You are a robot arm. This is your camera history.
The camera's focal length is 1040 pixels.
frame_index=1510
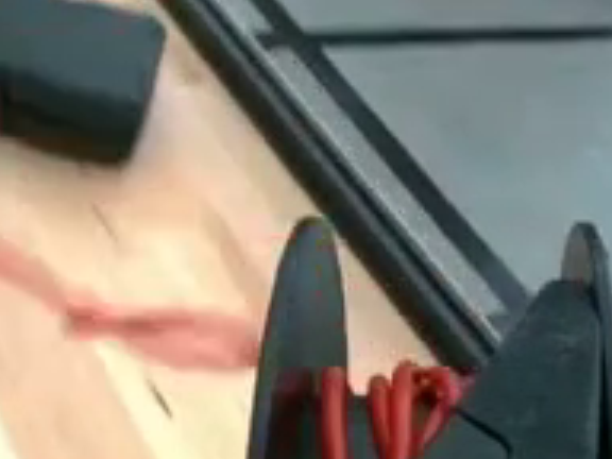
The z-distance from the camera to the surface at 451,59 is 2.33 m.
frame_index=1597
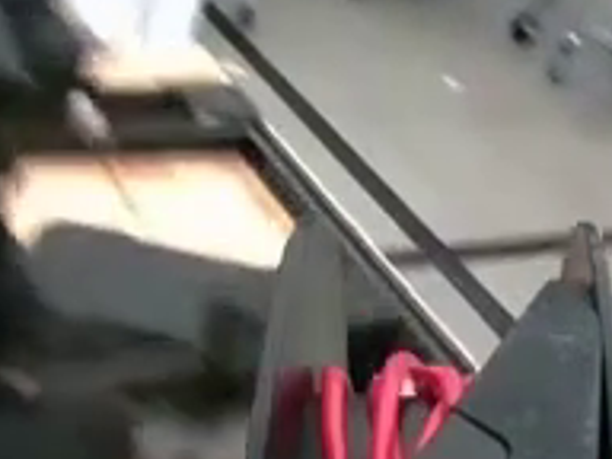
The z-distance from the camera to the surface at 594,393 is 0.08 m.
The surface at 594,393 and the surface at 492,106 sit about 2.98 m from each other.
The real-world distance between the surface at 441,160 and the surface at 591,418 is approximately 2.56 m.
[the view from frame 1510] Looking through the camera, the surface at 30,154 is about 0.50 m away.
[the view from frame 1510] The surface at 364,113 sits 2.04 m from the camera.
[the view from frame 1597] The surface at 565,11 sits 3.51 m from the camera.
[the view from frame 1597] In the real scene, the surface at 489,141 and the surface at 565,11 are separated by 1.00 m, point to point.
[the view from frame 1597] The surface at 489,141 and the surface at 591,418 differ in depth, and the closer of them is the surface at 591,418.
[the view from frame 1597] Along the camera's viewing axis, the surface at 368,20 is 3.37 m out.
